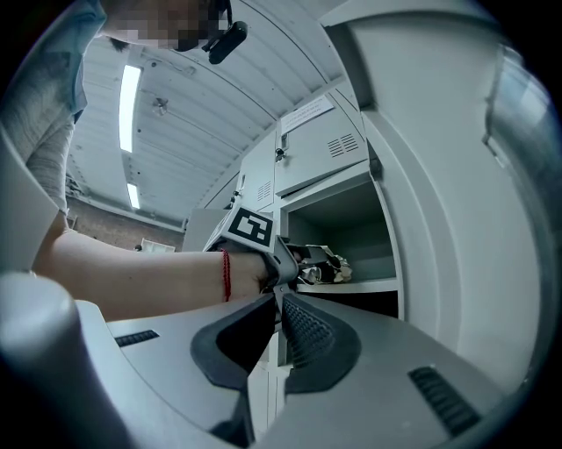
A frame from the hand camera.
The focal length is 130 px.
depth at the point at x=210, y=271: 0.12 m
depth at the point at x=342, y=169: 0.29 m
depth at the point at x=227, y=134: 1.54 m
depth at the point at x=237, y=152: 1.83 m
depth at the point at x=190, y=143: 1.56 m
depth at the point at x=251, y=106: 1.22 m
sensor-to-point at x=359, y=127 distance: 0.27 m
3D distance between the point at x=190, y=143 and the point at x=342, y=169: 2.24 m
